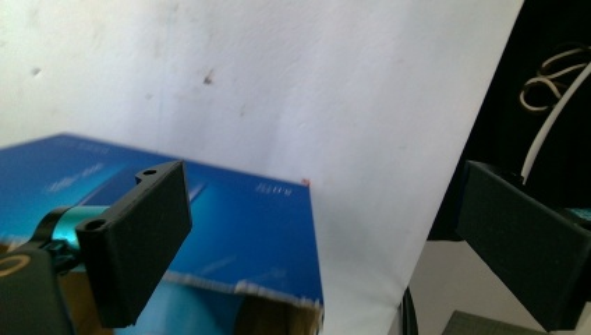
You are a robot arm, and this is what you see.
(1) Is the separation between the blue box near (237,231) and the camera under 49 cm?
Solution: yes
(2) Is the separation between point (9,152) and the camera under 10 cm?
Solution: no
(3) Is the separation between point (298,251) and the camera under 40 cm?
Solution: yes
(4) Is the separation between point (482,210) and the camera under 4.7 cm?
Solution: no
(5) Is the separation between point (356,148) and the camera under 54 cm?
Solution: yes
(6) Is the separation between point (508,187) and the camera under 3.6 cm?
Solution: no
